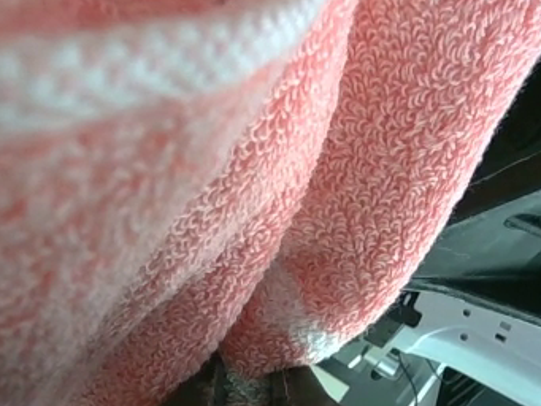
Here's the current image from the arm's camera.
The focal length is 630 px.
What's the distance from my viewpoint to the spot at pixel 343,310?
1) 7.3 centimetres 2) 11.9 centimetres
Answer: 2) 11.9 centimetres
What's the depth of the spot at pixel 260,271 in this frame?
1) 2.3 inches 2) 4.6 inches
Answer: 2) 4.6 inches
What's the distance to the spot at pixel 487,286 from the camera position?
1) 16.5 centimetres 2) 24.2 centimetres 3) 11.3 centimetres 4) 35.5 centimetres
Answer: 1) 16.5 centimetres
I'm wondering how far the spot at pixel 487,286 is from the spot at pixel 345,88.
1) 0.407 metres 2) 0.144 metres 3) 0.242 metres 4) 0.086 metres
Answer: 4) 0.086 metres
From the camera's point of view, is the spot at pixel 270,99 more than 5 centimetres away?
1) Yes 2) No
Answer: 1) Yes
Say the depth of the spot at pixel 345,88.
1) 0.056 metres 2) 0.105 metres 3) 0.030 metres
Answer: 2) 0.105 metres
